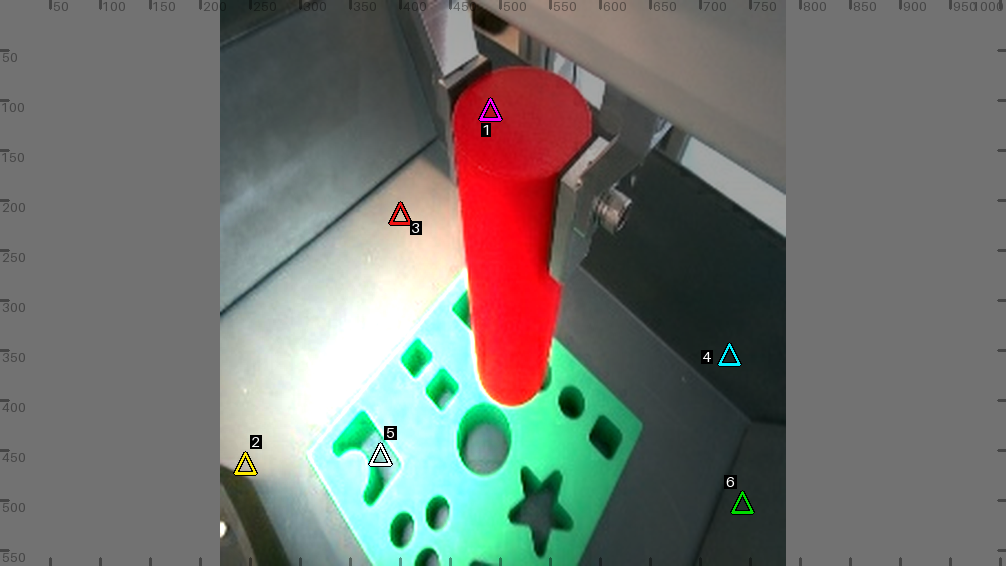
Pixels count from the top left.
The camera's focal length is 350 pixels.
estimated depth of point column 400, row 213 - 52.9 cm
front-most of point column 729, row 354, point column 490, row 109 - point column 490, row 109
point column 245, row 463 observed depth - 36.7 cm
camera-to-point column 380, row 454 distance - 37.1 cm
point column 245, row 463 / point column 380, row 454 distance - 14.4 cm
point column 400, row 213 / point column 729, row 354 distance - 45.4 cm
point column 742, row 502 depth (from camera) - 33.0 cm
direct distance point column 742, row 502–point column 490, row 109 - 37.6 cm
